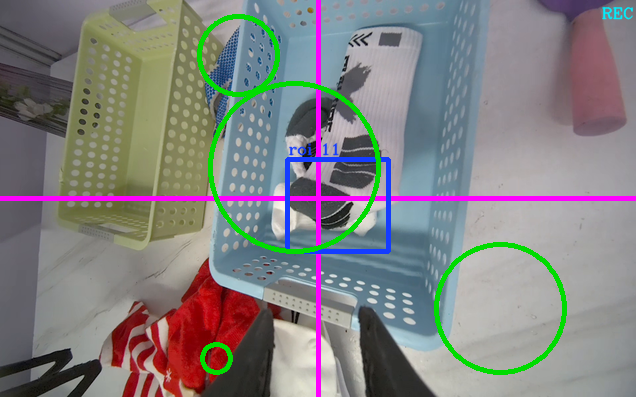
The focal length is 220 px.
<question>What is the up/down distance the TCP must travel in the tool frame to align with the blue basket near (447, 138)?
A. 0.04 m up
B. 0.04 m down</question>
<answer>A. 0.04 m up</answer>
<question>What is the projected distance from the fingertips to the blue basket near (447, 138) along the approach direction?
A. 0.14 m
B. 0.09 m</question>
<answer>A. 0.14 m</answer>
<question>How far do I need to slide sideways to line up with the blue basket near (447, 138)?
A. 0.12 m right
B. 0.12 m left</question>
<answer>A. 0.12 m right</answer>
